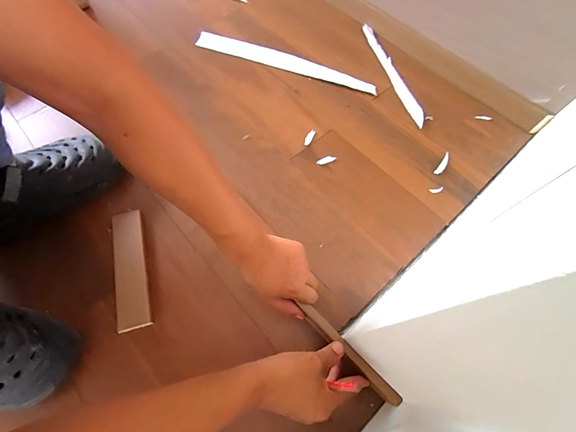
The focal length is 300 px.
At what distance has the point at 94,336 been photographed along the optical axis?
0.457 m

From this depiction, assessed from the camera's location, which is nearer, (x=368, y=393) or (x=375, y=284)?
(x=368, y=393)

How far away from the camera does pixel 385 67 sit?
27.77 inches

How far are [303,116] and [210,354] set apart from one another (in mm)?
486

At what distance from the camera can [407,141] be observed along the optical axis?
613mm

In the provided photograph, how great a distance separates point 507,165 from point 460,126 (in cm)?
11.9

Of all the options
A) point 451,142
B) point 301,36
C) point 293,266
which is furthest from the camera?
point 301,36

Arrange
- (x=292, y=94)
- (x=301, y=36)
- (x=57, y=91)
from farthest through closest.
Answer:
1. (x=301, y=36)
2. (x=292, y=94)
3. (x=57, y=91)

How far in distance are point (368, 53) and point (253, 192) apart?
1.508 feet

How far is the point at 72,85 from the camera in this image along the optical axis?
9.39 inches

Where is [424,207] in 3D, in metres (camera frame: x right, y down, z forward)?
(0.251, -0.016, 0.553)

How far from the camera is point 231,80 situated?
68.8 cm

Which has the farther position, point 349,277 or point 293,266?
point 349,277

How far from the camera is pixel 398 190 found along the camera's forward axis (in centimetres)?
57.2

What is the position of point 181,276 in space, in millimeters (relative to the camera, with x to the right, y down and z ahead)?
(-178, 101, 503)

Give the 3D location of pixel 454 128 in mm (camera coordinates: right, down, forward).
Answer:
(345, -183, 621)

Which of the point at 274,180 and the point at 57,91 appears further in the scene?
the point at 274,180

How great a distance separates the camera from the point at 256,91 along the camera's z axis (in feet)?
2.218

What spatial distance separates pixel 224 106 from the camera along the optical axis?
0.656 meters

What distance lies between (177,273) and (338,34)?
67.6 centimetres

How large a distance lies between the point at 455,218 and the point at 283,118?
390 mm

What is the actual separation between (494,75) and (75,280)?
35.57 inches

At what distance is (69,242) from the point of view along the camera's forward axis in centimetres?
53.2
